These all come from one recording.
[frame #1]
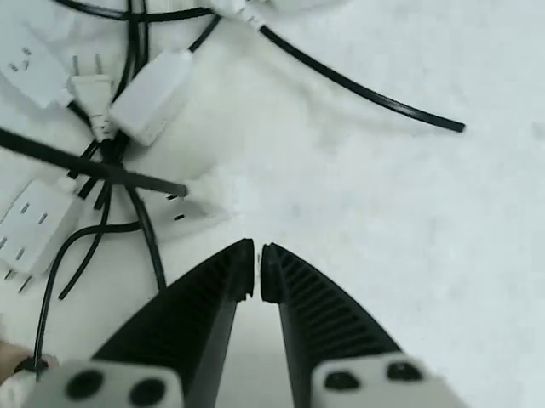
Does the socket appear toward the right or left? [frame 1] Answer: left
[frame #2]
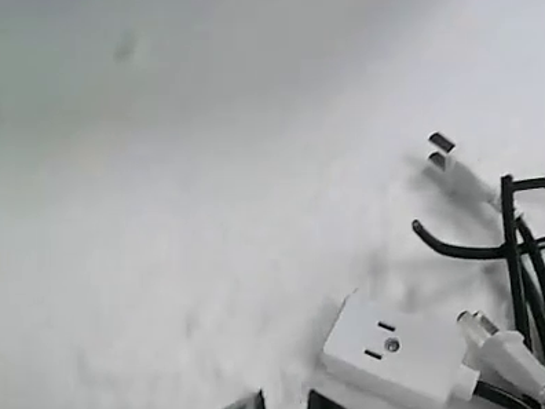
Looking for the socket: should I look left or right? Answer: right
